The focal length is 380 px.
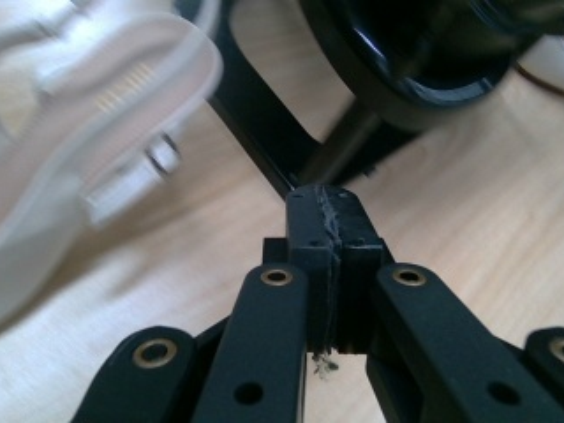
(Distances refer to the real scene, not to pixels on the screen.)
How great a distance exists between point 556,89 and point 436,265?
0.937 ft

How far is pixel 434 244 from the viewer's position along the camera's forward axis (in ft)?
0.847

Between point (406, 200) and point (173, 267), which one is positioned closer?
point (173, 267)

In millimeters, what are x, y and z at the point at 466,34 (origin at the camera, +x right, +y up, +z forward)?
(65, 63, 135)

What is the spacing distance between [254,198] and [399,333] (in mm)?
170

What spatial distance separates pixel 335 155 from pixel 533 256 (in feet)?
0.634

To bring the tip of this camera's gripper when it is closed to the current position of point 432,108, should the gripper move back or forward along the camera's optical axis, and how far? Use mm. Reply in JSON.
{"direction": "forward", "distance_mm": 43}

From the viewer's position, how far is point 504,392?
0.050m

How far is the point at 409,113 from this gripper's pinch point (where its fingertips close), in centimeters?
7.4

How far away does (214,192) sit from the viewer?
0.727 feet

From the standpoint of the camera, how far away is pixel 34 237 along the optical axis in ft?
0.494

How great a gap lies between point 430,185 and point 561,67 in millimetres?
219

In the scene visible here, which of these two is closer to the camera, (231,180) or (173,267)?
(173,267)

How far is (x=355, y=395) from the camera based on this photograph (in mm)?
198

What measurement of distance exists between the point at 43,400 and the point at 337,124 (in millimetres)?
175

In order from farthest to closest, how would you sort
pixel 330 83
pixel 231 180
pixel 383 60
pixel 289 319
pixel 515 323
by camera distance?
1. pixel 330 83
2. pixel 515 323
3. pixel 231 180
4. pixel 383 60
5. pixel 289 319

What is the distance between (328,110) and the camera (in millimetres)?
281

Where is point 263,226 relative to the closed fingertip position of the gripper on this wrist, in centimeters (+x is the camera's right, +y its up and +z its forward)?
(-2.0, -0.7, 11.1)

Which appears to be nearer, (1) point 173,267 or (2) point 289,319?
(2) point 289,319

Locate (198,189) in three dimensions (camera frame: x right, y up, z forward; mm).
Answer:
(-48, 13, 219)

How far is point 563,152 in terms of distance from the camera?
35.6 cm

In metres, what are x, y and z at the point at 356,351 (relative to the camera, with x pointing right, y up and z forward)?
(0.017, -0.032, 0.088)

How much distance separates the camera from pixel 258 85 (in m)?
0.253

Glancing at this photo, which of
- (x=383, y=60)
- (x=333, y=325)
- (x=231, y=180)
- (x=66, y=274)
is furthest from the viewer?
(x=231, y=180)

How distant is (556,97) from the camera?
1.298 feet

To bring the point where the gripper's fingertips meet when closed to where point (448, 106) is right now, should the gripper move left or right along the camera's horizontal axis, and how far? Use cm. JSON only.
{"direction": "right", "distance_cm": 5.9}
